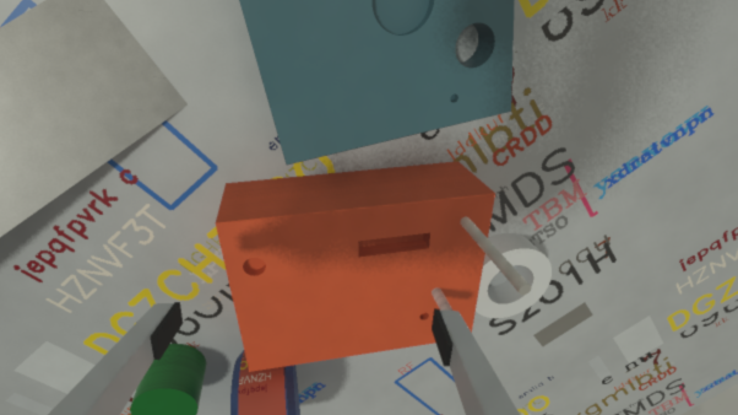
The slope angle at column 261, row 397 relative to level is 69°.
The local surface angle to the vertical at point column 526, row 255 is 89°.
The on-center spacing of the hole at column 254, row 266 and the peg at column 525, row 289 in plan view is 0.11 m.
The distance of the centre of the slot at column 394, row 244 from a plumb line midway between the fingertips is 0.05 m.
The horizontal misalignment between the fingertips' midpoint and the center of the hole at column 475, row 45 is 0.12 m.
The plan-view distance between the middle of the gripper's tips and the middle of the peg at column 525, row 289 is 0.08 m.
